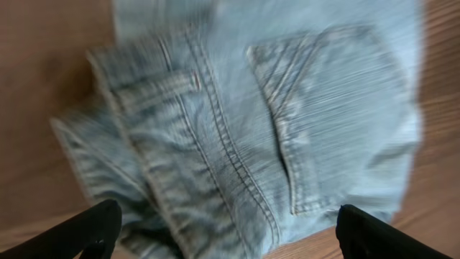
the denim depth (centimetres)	17
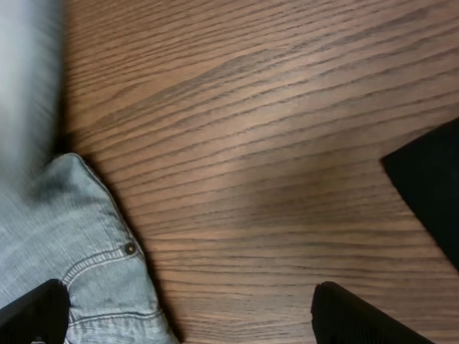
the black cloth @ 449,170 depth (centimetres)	19
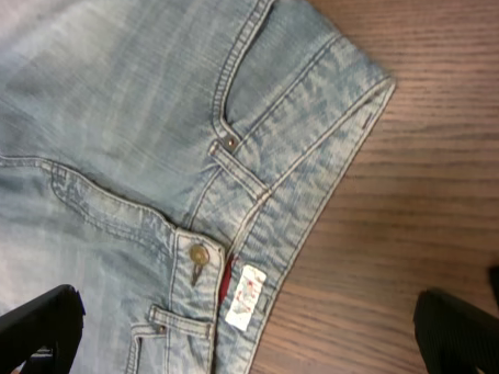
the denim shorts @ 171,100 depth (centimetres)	28
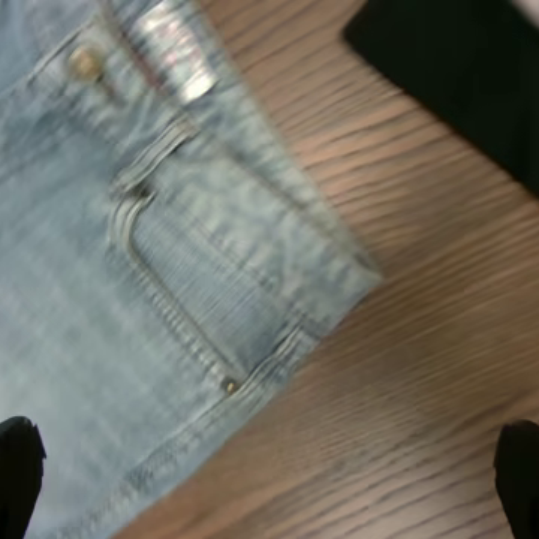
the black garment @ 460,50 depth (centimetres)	23
